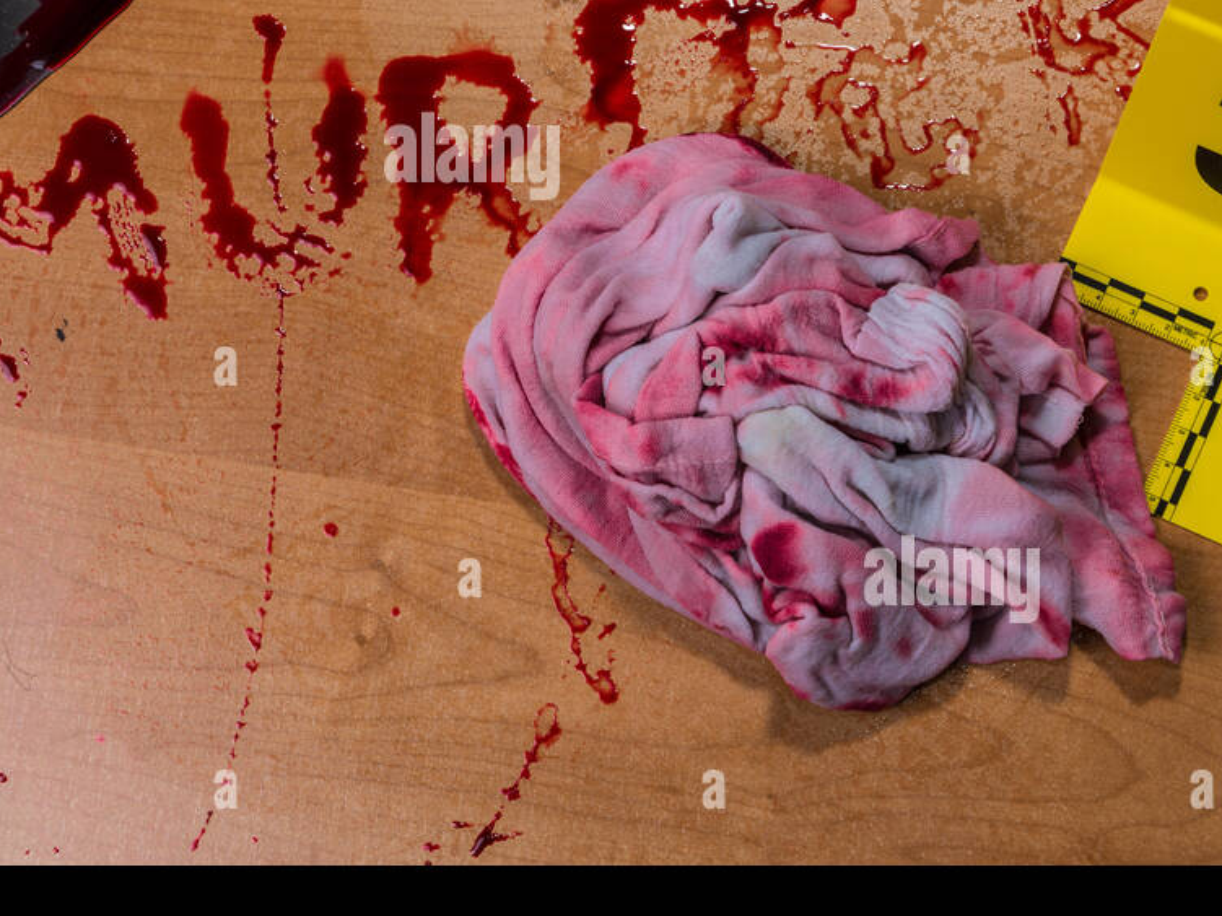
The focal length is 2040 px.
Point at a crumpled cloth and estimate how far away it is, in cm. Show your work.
Location: (819, 420)
Endpoints: (508, 275), (1182, 599)
Apparent span = √((1182 − 508)² + (599 − 275)²) = 748 px
True span ≈ 21.0 cm
Depth = focal length × true span ÷ apparent span = 2040 × 21.0 ÷ 748 = 57.3 cm
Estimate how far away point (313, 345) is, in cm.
60.8
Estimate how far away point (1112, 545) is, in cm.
57.8
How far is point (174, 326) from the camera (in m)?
0.610
